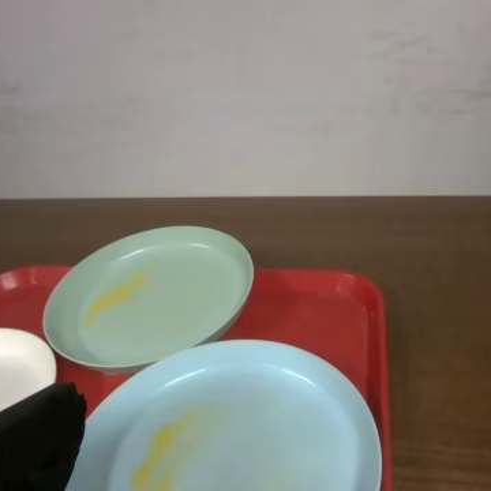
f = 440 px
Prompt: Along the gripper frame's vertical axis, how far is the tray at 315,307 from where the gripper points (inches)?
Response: 5.8 inches down

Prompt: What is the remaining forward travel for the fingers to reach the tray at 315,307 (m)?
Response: 0.270 metres

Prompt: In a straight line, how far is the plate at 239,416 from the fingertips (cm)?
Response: 21.9 centimetres

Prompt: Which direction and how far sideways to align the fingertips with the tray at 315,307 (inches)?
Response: 0.8 inches to the right

